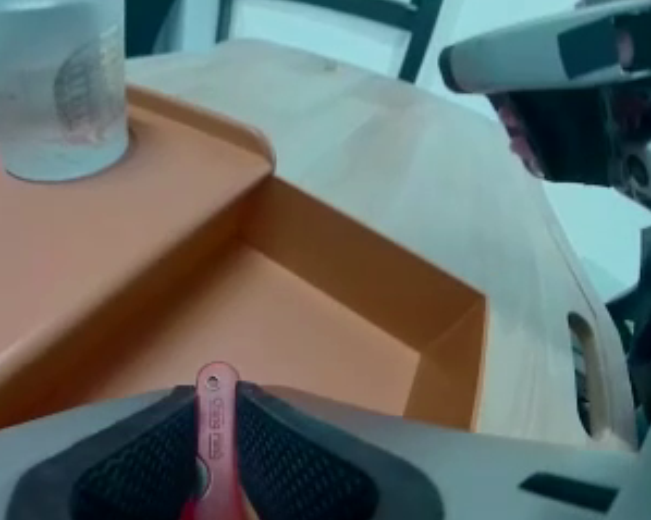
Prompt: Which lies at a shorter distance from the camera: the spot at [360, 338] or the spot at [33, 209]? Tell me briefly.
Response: The spot at [33, 209].

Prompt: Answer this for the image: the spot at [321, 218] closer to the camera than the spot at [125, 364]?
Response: No.

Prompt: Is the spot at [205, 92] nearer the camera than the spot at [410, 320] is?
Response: No.

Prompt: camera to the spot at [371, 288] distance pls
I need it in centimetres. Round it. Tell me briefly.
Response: 18 centimeters from the camera.

